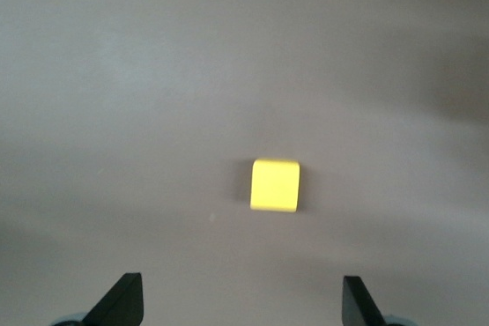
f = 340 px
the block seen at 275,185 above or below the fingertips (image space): above
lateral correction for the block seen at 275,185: right
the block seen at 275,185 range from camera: 366 mm
